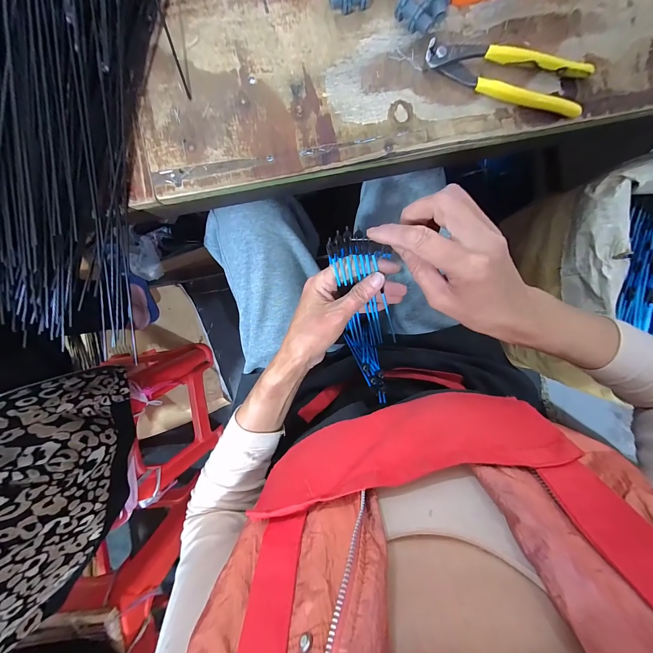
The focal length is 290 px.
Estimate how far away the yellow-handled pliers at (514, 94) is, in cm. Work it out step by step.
Edge pixels: (430, 39), (589, 76)
True size across the line of sight ~ 16.6 cm
Size in the image = sqrt((589 - 430)**2 + (76 - 39)**2) = 163 px
Depth = focal length * true size / size in the image = 290 * 16.6 / 163 = 29.5 cm
